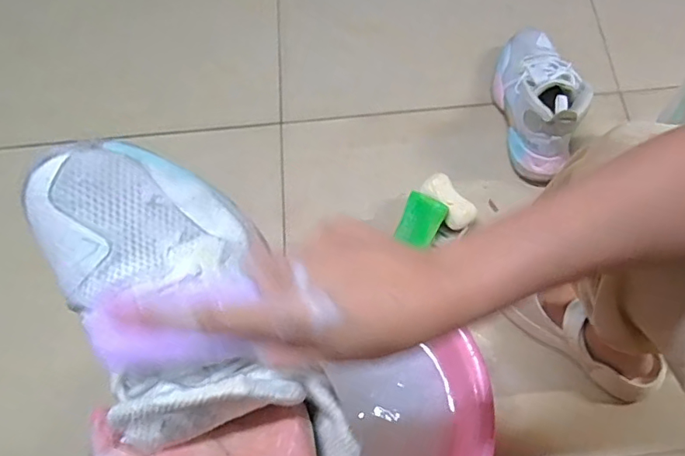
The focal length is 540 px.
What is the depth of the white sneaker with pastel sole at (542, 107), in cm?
86.9
